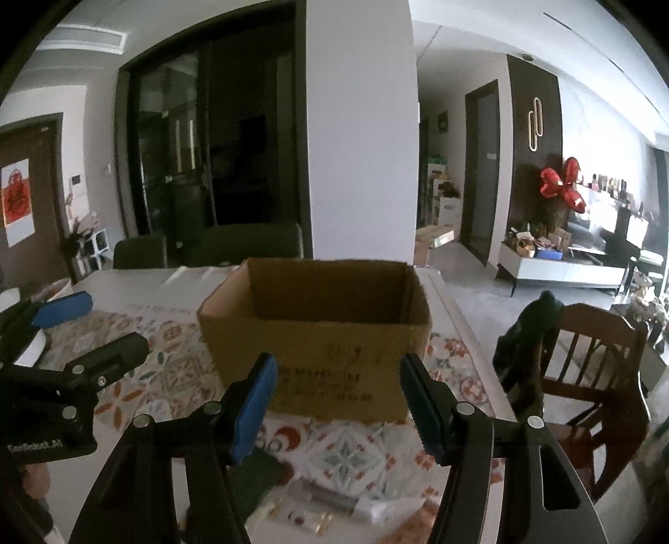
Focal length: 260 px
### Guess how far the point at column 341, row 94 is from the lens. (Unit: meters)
1.073 meters

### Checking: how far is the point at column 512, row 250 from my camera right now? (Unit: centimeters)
186.3 centimeters

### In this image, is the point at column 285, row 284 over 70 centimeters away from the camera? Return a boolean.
False

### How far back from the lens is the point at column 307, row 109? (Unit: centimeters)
111.7 centimeters

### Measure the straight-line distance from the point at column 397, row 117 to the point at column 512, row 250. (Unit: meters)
1.529 meters

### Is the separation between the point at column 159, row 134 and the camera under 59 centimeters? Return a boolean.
False

